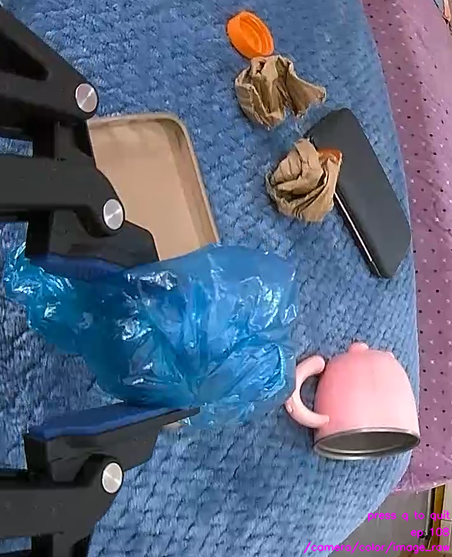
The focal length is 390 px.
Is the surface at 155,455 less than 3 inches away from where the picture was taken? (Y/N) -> N.
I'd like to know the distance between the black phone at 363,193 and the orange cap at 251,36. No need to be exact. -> 7 inches.
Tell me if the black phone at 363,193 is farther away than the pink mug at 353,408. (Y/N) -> Y.
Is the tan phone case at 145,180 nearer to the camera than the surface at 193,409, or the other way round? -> The surface at 193,409.
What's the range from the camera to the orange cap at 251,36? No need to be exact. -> 10 inches.
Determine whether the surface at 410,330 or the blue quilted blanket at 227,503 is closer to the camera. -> The blue quilted blanket at 227,503.
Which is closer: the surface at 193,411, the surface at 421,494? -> The surface at 193,411.
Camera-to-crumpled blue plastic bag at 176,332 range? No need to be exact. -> 4 inches.
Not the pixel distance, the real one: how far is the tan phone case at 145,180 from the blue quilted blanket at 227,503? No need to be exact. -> 7 inches.
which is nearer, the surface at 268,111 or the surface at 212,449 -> The surface at 212,449.
